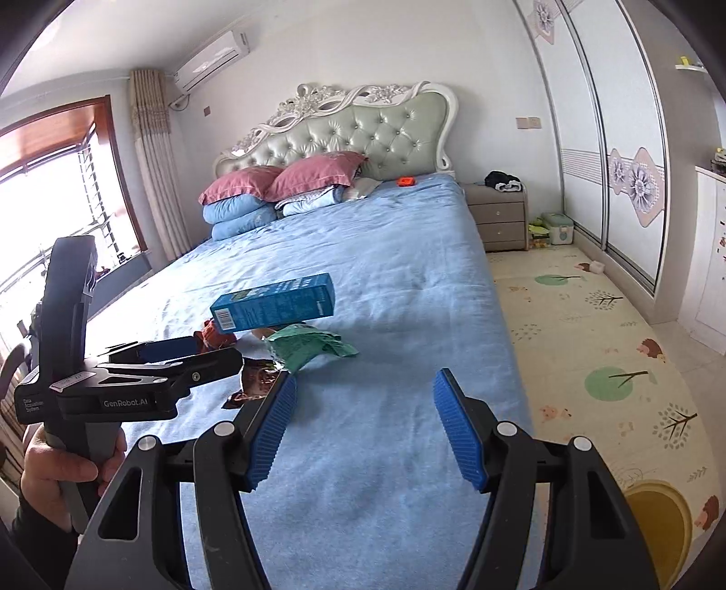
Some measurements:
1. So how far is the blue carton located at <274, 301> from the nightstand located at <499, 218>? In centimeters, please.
165.4 cm
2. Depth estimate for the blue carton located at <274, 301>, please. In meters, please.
0.351 m
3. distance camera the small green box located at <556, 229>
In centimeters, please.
154.7 cm
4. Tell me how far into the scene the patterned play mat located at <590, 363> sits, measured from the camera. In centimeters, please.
73.5 cm
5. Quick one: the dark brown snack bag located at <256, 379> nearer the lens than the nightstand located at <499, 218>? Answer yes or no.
yes
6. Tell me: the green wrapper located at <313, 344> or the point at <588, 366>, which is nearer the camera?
the green wrapper located at <313, 344>
